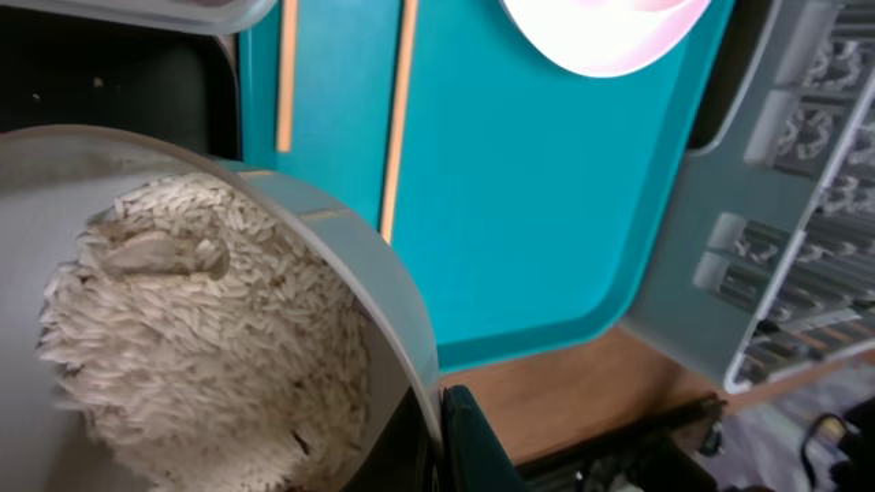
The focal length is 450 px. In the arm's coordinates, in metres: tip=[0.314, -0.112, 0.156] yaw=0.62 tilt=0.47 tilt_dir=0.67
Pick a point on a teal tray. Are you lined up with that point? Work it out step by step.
Teal tray: at (544, 148)
Where the gripper would land: (404, 359)
Error right in the picture ≈ 0.158 m
Error up in the picture ≈ 0.009 m
Picture right, in the arm's axes = (cos(yaw), sin(yaw)) = (cos(0.62), sin(0.62)) = (0.814, 0.581)
Picture up, in the arm's axes = (-sin(yaw), cos(yaw)) = (-0.581, 0.814)
Move = error right * picture right + error up * picture up = 0.158 * (0.814, 0.581) + 0.009 * (-0.581, 0.814) = (0.123, 0.099) m
New position = tip + move = (0.314, -0.112) + (0.123, 0.099) = (0.437, -0.013) m
Length of the move = sqrt(0.123^2 + 0.099^2) = 0.158 m
Lined up (within 0.02 m)? 0.158 >= 0.02, so no
